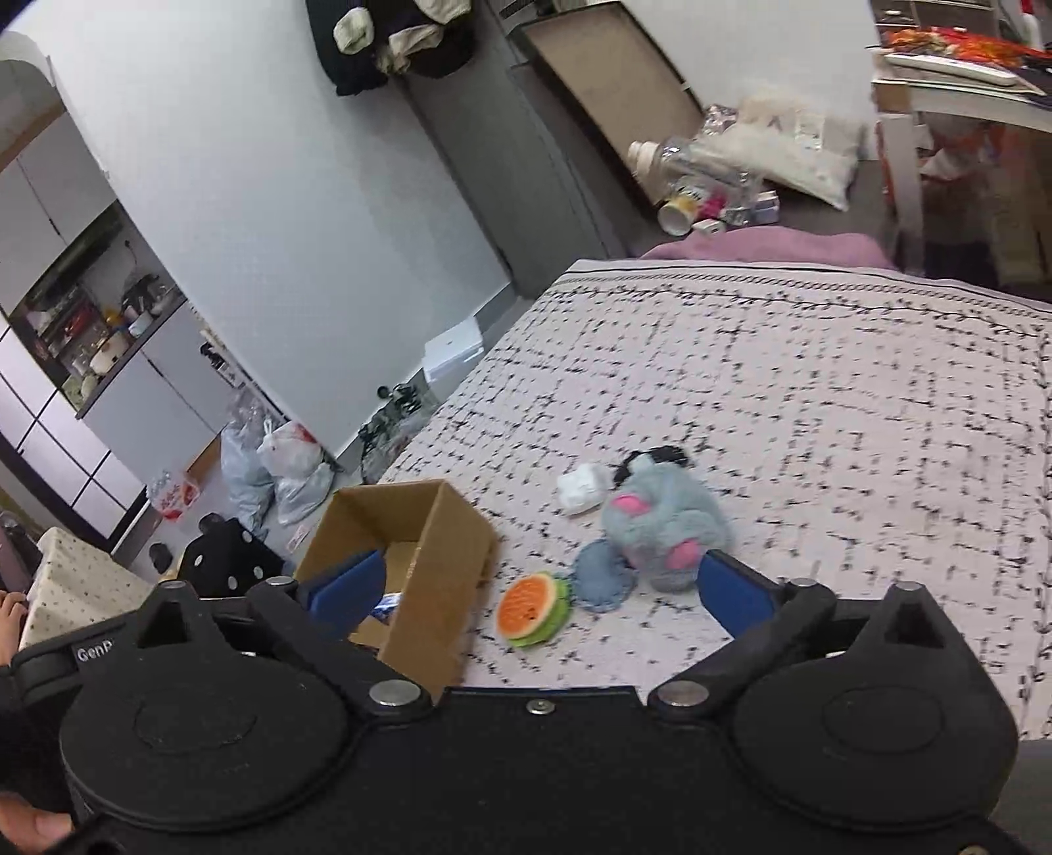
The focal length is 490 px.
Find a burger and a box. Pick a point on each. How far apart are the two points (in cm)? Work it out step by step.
Burger: at (532, 609), depth ≈ 35.0 cm
Box: at (421, 560), depth ≈ 35.2 cm
Difference across the image ≈ 9.1 cm
Depth difference = 35.2 - 35.0 = 0.2 cm
Distance = √(difference across the image² + depth difference²) = √(9.1² + 0.2²) = 9.1 cm
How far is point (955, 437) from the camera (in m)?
0.285
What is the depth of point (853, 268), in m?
0.467
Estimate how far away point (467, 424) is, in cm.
59.0
